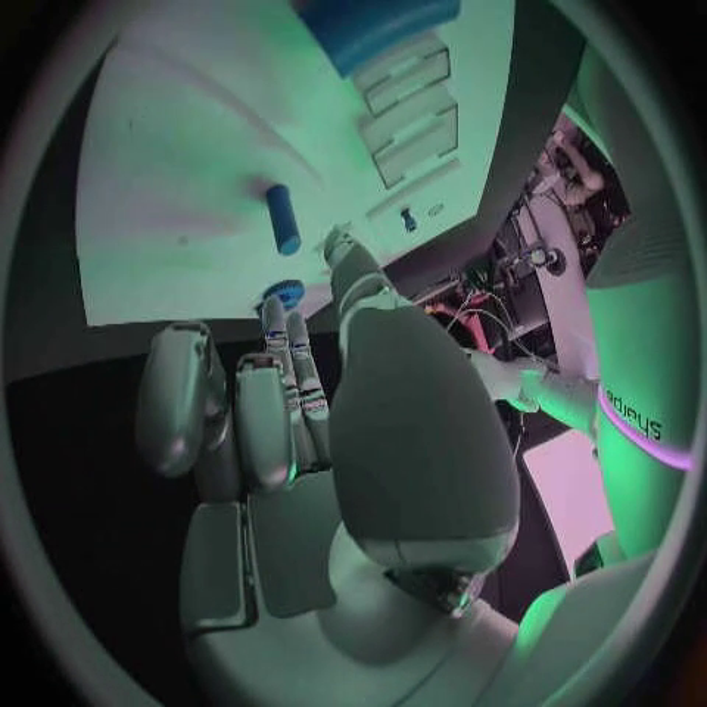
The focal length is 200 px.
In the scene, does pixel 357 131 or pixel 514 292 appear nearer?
pixel 357 131

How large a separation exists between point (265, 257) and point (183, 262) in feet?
0.267

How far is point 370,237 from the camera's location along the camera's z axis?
0.771 ft

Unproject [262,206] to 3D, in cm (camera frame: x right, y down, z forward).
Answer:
(-6.6, -8.8, 12.7)

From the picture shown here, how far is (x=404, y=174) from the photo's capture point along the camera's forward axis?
0.435ft

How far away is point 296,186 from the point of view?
0.126 m

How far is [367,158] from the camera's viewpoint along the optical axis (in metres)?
0.126

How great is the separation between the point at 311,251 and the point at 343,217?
5.3cm

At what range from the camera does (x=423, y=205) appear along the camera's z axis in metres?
0.202

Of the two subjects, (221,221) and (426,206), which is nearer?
(221,221)

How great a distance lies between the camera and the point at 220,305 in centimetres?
22.0

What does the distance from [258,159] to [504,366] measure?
1.856ft

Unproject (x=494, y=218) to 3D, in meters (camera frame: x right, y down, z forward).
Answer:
(0.302, -0.223, 0.314)

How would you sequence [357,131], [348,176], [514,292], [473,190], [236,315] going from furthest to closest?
[514,292], [236,315], [473,190], [348,176], [357,131]

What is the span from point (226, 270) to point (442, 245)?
1.253ft

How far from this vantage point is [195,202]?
0.296 ft

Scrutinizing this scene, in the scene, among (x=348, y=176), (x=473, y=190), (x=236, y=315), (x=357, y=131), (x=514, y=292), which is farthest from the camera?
(x=514, y=292)

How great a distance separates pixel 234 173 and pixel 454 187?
0.229 metres

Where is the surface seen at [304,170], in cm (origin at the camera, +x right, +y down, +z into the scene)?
(-3.2, -10.3, 11.6)

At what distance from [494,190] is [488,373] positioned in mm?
318

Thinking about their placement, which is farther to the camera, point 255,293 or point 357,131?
point 255,293

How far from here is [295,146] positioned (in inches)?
3.80

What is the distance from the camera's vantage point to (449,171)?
0.155 meters
